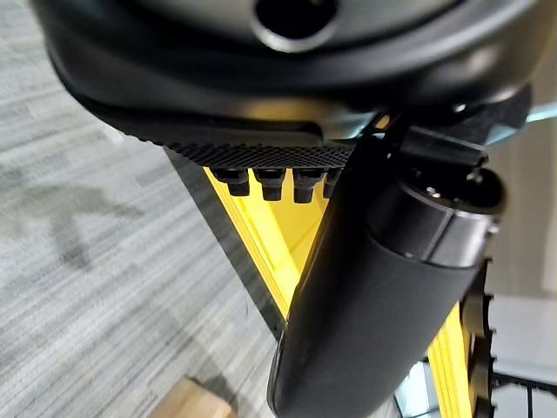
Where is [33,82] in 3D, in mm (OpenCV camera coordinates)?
(-494, -266, 489)

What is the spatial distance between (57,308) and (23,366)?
0.112 metres

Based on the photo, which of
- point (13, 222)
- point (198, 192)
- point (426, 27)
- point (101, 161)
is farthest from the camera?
point (198, 192)

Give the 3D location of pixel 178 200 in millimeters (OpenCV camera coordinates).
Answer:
(-311, -57, 718)

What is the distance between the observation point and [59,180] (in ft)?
1.728

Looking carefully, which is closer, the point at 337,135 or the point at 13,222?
the point at 337,135

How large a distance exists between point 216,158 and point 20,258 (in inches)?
24.77

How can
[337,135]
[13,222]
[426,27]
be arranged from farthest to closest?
[13,222] → [337,135] → [426,27]

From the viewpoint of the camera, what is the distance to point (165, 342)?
697 mm

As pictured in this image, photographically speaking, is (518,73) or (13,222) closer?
(518,73)

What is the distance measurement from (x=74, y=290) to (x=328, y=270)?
680mm

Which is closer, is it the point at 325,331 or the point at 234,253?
the point at 325,331

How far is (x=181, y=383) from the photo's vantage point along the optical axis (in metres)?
0.687

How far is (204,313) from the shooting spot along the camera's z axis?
785 millimetres

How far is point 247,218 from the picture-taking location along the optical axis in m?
0.641

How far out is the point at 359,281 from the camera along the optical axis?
2.55 inches

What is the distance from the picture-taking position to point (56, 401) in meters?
0.523

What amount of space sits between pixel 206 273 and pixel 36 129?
501mm

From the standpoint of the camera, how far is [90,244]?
569 mm

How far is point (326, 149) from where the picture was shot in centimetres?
7.9

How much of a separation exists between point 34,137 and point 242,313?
707 millimetres

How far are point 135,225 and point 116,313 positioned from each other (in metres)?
0.207

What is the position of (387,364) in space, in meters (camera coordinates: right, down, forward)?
(0.027, 0.040, 0.075)
